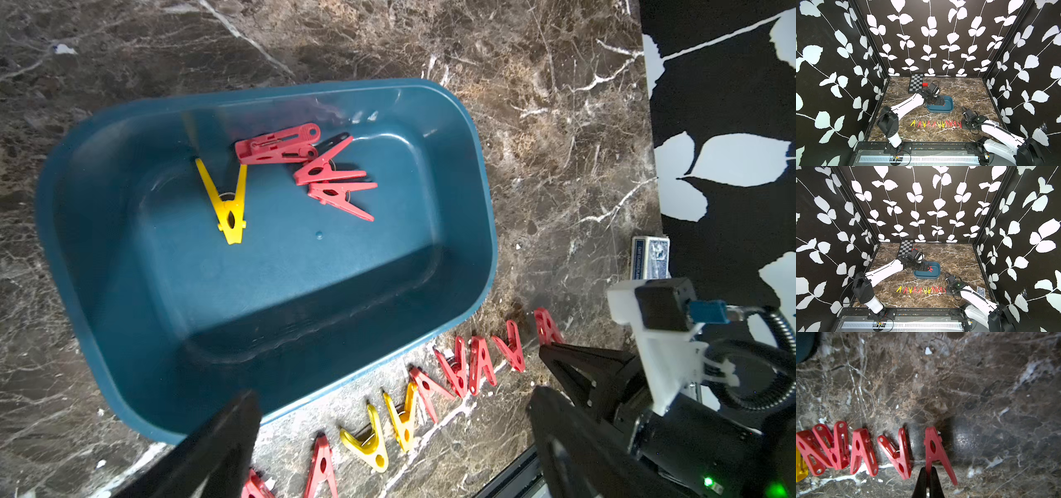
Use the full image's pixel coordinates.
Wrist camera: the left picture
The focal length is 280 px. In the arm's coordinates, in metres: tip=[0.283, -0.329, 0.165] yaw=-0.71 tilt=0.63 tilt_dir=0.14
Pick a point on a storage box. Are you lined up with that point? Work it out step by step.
Storage box: at (129, 345)
Spot straight below the gripper: (313, 307)
Error right in the picture ≈ -0.101 m
Error up in the picture ≈ 0.001 m
Picture right, in the arm's axes = (cos(yaw), sin(yaw)) = (cos(-0.71), sin(-0.71)) = (0.758, -0.652)
Picture up, in the arm's axes = (-sin(yaw), cos(yaw)) = (0.652, 0.758)
Move = error right × picture right + error up × picture up = -0.101 × (0.758, -0.652) + 0.001 × (0.652, 0.758) = (-0.076, 0.067) m
Goal = tip + move = (0.283, -0.329) + (-0.076, 0.067) = (0.207, -0.262) m
Length of the move = √((-0.076)² + 0.067²) = 0.101 m
Lined up (within 0.02 m)? 0.101 ≥ 0.02, so no
